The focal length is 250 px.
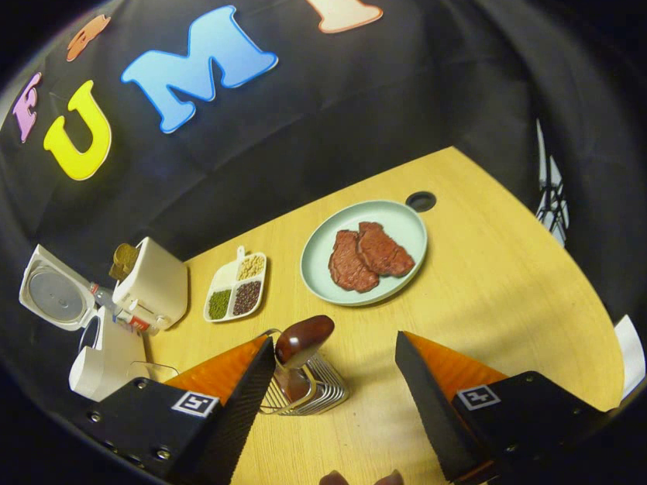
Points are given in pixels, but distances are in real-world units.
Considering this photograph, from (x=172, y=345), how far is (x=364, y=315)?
46.2cm

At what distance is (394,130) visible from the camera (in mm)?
523

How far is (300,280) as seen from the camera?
1.343 ft

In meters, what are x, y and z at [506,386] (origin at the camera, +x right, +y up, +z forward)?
(0.072, -0.066, 0.061)

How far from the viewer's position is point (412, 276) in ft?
0.949

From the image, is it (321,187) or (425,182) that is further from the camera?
(321,187)

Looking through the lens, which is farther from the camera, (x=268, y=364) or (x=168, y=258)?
(x=168, y=258)

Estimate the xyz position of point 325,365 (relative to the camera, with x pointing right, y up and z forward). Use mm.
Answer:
(1, -144, 227)

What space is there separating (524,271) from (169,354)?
0.681 metres

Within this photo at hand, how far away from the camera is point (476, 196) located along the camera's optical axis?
331 millimetres

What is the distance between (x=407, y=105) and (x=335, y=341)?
56.6 cm

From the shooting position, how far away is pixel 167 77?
0.376m

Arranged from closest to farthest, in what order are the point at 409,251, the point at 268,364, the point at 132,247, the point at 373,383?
1. the point at 268,364
2. the point at 373,383
3. the point at 409,251
4. the point at 132,247

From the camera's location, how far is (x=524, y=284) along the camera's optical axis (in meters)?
0.211

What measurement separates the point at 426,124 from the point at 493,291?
0.483 meters

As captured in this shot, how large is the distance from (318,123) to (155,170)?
474mm

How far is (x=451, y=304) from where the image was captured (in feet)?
0.827

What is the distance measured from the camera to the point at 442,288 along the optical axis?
27.2 centimetres

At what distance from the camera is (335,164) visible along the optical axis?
593 mm

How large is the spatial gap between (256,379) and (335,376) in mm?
146

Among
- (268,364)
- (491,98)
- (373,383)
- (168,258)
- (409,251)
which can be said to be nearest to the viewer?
(268,364)

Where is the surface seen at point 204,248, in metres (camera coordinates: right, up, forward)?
(-0.396, -0.024, 0.763)

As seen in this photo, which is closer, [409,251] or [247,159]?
[409,251]
